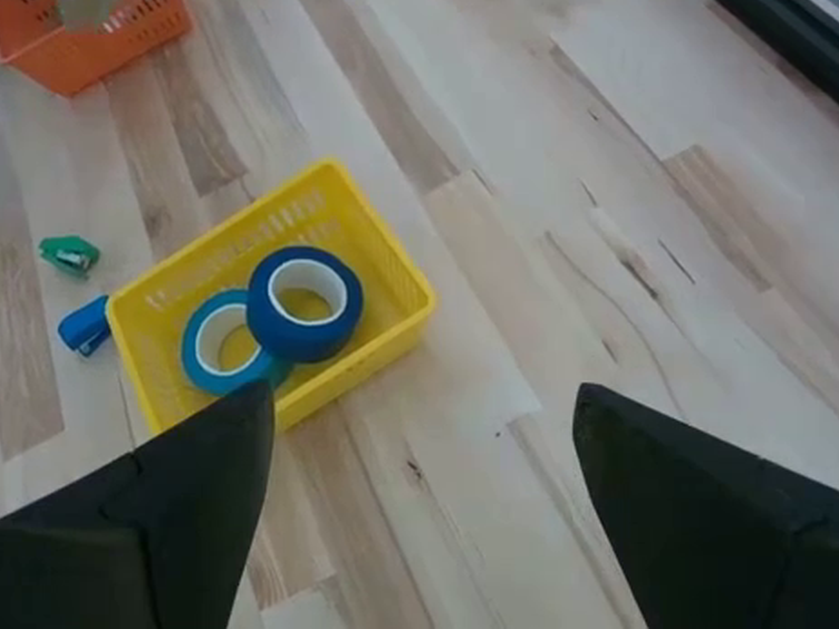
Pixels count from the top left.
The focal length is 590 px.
Operator: can u tell if the yellow basket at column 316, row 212 is left or right of gripper
A. right B. left
Robot: B. left
Operator: How deep is the yellow basket relative to the fingertips, in the gripper's pointing direction?
A. 24.4 cm B. 44.8 cm
Robot: A. 24.4 cm
